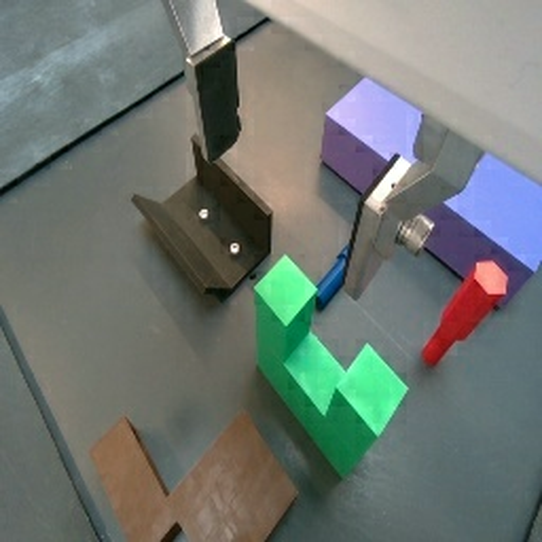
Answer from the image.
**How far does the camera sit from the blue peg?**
around 31.9 centimetres

